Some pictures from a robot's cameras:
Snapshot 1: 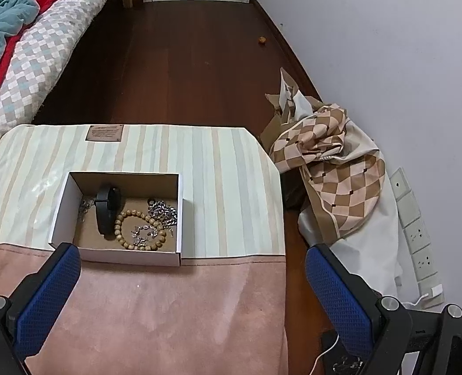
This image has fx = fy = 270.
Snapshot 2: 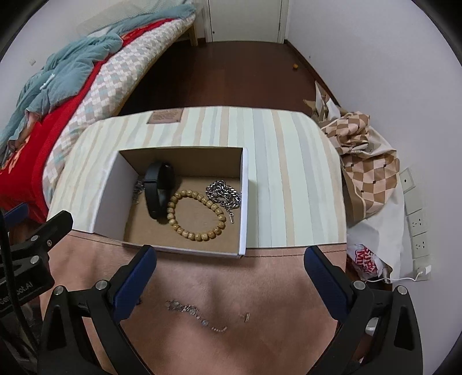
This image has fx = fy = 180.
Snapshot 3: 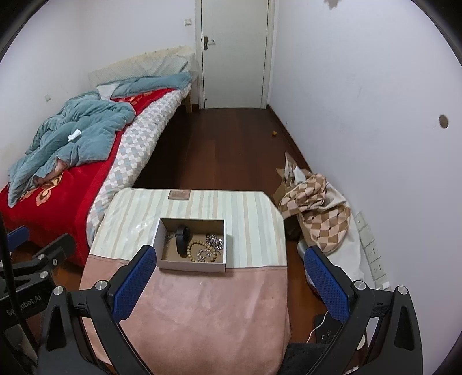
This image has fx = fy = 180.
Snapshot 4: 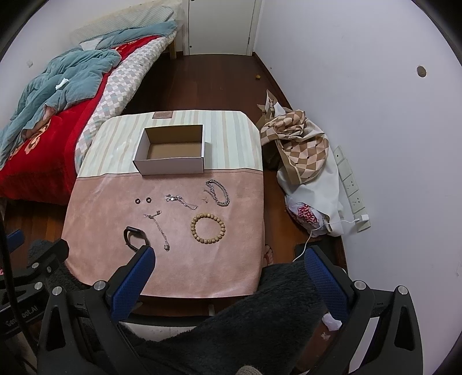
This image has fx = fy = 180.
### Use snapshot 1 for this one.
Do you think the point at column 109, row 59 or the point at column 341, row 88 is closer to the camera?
The point at column 341, row 88.

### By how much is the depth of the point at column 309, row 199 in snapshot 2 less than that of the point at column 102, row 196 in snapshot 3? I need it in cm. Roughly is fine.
30 cm.

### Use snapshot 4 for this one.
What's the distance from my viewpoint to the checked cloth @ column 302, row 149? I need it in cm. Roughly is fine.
85 cm.

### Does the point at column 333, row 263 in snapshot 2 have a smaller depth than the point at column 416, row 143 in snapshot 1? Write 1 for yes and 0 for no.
1

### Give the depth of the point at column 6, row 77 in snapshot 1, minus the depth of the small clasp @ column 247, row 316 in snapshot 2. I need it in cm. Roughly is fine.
32 cm.

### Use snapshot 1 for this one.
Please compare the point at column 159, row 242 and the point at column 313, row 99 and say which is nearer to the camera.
The point at column 159, row 242.

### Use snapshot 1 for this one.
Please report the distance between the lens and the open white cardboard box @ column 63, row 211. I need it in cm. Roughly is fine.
34 cm.

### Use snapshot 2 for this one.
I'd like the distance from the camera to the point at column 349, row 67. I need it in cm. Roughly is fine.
64 cm.

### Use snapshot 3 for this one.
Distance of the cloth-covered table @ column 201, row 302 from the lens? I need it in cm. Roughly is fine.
37 cm.

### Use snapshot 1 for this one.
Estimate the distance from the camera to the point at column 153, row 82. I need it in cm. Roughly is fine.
126 cm.

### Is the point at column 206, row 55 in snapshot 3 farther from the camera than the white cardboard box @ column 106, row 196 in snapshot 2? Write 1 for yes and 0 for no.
1

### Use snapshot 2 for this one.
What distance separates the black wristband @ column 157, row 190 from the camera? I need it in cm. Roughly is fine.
21 cm.

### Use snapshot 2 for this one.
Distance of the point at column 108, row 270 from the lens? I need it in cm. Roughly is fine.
21 cm.

